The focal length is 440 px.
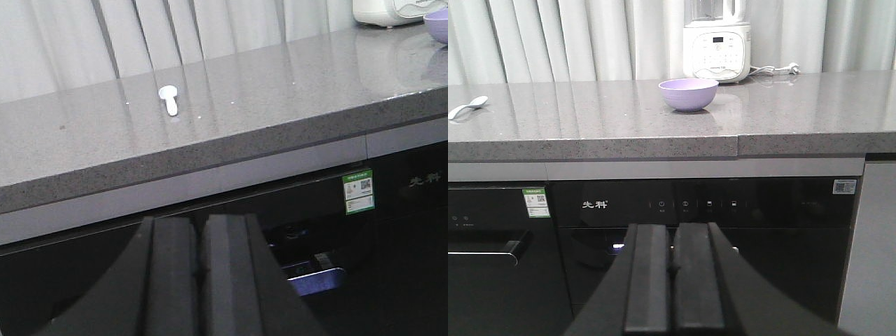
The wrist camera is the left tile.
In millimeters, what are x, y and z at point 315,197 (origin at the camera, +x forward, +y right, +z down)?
(673, 136, 44)

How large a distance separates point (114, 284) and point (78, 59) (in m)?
1.184

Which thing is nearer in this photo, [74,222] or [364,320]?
[74,222]

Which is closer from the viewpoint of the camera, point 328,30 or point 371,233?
point 371,233

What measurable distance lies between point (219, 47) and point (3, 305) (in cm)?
82.6

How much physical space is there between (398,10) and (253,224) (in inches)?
42.62

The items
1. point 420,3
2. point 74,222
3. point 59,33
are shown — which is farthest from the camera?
point 59,33

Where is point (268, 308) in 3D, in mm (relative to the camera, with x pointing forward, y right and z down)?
(82, 8, 25)

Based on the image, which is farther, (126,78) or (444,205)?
(126,78)

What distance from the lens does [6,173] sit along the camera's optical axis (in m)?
0.637

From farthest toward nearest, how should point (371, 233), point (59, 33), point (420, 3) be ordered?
point (59, 33)
point (420, 3)
point (371, 233)

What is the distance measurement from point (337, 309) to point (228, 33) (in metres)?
0.759

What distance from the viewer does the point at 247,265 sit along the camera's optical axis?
0.094 metres

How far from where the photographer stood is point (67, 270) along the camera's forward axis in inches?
25.51

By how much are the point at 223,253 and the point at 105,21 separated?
3.806ft

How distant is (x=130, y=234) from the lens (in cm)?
64.2

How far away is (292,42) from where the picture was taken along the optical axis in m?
1.186

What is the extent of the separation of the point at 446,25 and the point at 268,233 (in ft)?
1.574

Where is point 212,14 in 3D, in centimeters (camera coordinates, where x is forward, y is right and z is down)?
(115.9, -3.2, -41.3)

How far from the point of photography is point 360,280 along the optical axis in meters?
0.750

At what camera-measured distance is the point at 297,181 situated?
26.14 inches

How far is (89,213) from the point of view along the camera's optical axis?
0.634m

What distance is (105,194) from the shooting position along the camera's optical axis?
0.626 metres
